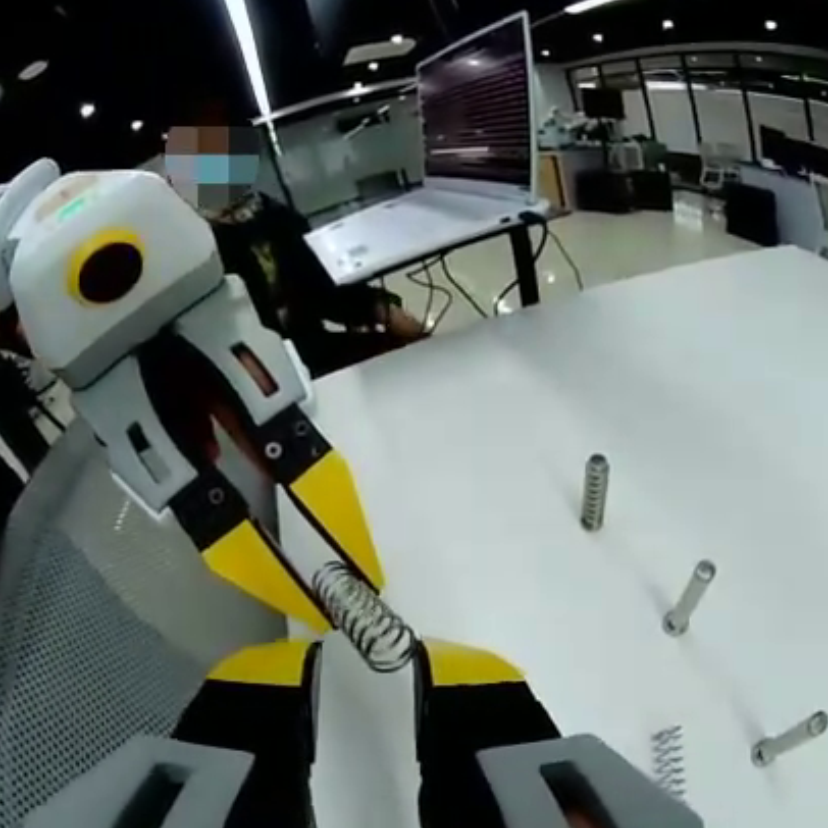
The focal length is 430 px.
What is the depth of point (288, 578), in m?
0.13
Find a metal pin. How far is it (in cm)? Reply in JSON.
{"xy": [678, 618], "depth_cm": 17.7}
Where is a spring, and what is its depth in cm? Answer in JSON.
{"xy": [355, 610], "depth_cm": 12.2}
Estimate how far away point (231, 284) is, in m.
0.16
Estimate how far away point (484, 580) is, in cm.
26.0
